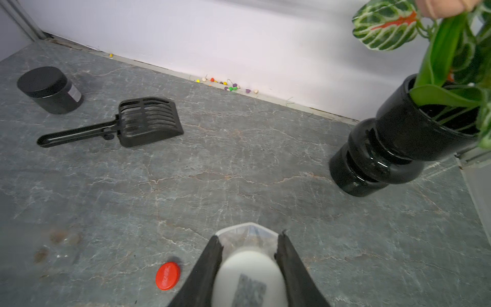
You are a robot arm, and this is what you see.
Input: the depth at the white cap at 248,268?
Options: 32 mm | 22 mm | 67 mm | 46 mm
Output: 67 mm
